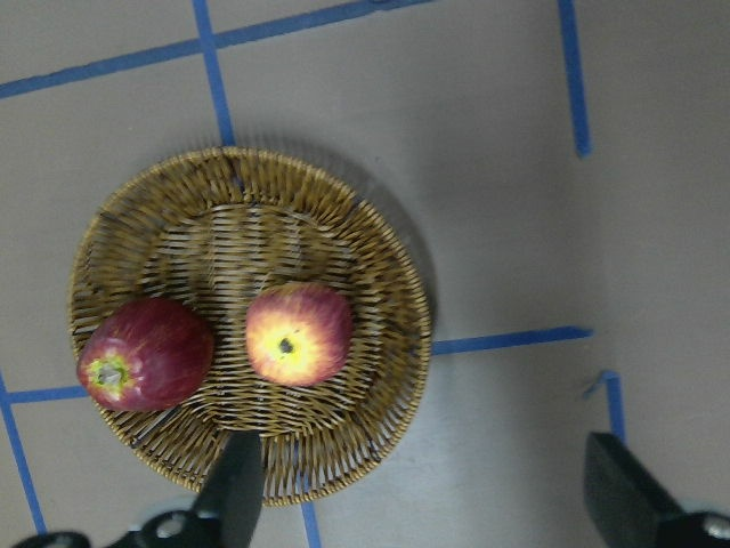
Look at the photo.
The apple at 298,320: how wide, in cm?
The apple at 298,320: about 6.4 centimetres.
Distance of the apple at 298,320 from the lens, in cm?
I'd estimate 32.2 centimetres.
